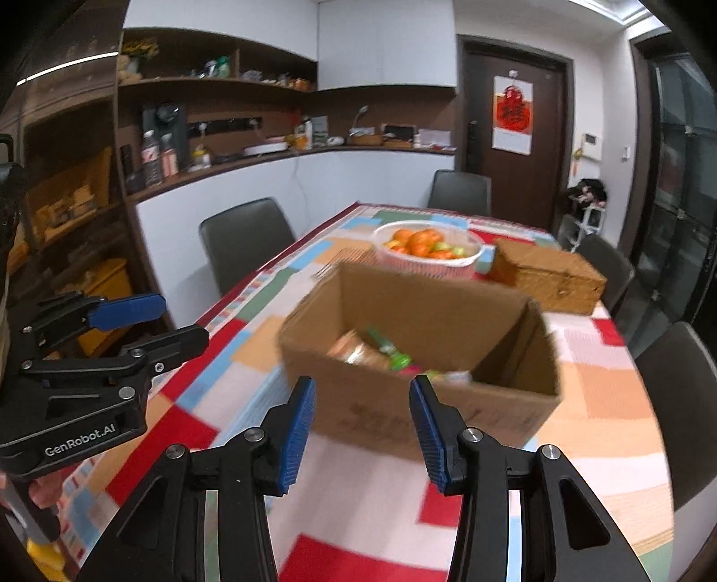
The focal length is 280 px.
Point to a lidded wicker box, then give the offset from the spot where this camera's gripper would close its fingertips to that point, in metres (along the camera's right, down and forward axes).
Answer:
(549, 278), offset (0.365, -0.096, 0.321)

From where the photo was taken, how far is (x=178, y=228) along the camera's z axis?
0.847 meters

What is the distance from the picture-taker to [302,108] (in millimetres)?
1919

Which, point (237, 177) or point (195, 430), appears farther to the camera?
point (237, 177)

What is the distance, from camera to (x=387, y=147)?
5.737ft

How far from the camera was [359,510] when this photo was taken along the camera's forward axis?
221mm

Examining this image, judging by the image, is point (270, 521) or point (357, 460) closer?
point (270, 521)

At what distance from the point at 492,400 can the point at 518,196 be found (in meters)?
2.433

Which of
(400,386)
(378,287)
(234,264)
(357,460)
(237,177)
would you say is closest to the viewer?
(400,386)

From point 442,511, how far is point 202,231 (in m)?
0.905

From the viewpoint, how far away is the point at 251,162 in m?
1.125

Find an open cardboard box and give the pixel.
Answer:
(403,412)

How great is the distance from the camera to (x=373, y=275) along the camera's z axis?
0.315 metres

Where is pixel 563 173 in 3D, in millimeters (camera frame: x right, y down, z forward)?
(1597, -1078, 1576)

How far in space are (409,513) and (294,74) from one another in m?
2.592

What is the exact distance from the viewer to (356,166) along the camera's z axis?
1.861m

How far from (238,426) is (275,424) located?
27.2cm

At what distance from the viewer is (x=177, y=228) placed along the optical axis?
0.844m

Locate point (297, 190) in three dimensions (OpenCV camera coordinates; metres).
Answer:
(-0.395, -0.720, 1.539)
